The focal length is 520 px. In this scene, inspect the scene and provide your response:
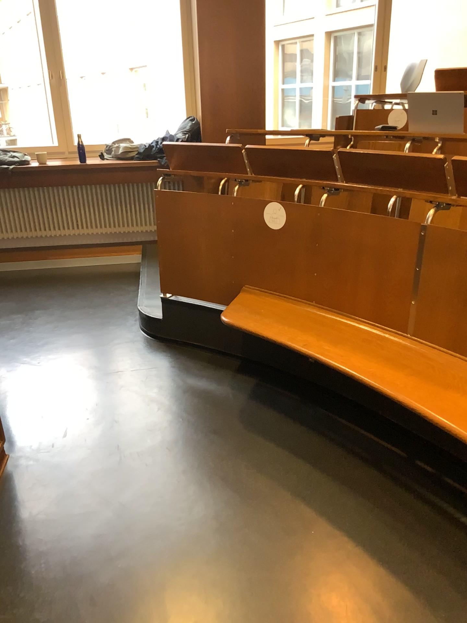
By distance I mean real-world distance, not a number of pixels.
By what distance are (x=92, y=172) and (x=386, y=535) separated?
401cm

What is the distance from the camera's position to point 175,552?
182cm

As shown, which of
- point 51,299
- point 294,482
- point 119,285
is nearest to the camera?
point 294,482

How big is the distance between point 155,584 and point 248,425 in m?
0.94

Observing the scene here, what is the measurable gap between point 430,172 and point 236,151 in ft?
3.67

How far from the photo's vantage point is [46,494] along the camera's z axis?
2.12m

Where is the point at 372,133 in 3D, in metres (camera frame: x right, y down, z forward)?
(0.96, -1.17, 3.54)

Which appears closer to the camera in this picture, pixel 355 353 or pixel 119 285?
pixel 355 353

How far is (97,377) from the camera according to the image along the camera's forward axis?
299 centimetres

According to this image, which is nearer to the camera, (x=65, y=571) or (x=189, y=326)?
(x=65, y=571)

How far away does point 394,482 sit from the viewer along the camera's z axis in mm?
2127

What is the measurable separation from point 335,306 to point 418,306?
463 millimetres

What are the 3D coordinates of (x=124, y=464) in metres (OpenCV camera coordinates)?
(-0.48, 0.70, 2.27)

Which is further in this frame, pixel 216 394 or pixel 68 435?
pixel 216 394

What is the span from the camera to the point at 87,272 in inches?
190

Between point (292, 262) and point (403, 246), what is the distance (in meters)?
0.64

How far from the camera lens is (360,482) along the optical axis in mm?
2133

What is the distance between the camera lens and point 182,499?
206cm

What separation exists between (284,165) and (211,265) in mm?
712

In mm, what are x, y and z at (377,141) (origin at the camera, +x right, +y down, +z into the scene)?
(891, -1007, 3191)

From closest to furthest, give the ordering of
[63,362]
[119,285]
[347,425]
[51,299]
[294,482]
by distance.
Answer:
[294,482] < [347,425] < [63,362] < [51,299] < [119,285]

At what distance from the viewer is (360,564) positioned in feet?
5.76

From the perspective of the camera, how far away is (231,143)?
289 centimetres
